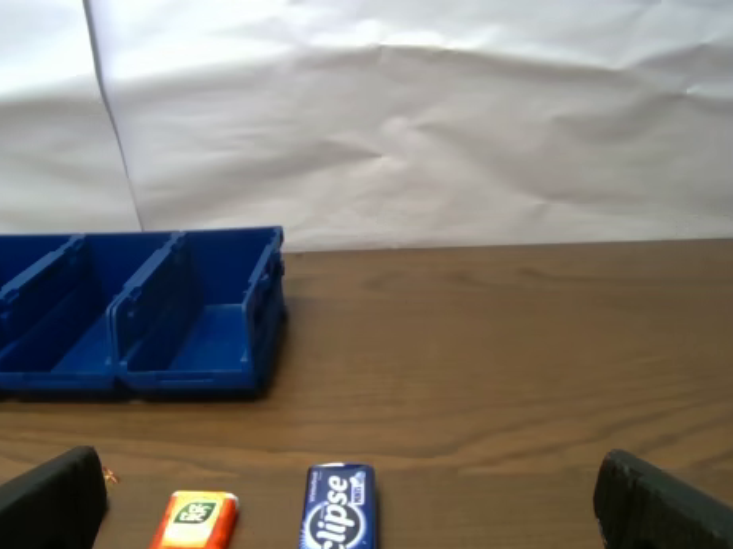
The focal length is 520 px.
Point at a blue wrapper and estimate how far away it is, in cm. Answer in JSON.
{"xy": [341, 502], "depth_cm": 27.5}
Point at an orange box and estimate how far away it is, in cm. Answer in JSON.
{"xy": [188, 548], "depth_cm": 26.5}
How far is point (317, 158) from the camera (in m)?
0.567
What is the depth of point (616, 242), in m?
0.616
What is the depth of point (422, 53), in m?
0.511
